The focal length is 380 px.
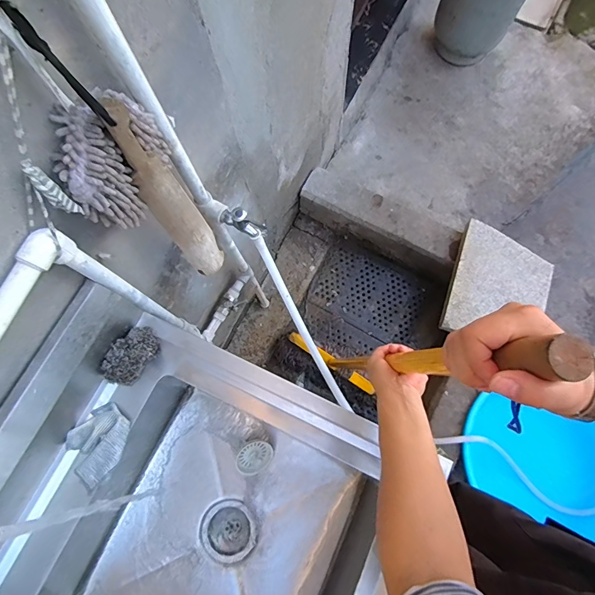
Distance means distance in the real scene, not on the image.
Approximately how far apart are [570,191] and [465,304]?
839mm

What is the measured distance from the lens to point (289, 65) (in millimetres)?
867

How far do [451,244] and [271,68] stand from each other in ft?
2.832

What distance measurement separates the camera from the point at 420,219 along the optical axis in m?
1.362

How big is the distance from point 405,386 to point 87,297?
44.7 centimetres

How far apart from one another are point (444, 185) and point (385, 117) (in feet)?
1.312

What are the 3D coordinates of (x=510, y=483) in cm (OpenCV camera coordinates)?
(68.2, 59.5, 121.8)

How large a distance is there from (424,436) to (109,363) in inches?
18.26

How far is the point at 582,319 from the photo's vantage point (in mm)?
1428

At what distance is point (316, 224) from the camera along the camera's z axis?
150.7 cm

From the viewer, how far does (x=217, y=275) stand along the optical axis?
1044 millimetres

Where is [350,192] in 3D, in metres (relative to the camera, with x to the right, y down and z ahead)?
(0.192, -0.384, 1.387)

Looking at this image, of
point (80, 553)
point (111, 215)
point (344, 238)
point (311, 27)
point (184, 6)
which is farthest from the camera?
point (344, 238)

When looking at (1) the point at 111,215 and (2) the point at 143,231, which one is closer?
(1) the point at 111,215

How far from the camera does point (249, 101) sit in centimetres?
78.3

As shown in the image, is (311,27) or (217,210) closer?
(217,210)

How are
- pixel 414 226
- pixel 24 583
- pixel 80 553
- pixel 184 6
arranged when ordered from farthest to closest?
pixel 414 226
pixel 80 553
pixel 24 583
pixel 184 6

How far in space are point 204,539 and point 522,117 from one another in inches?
77.00

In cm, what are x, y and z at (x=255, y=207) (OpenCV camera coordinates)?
(-11.8, -25.0, 105.4)

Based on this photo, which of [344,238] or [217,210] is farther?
[344,238]

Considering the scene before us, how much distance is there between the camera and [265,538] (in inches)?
28.26

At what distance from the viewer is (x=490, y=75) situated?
170.7cm

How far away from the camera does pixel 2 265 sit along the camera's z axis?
0.423 meters
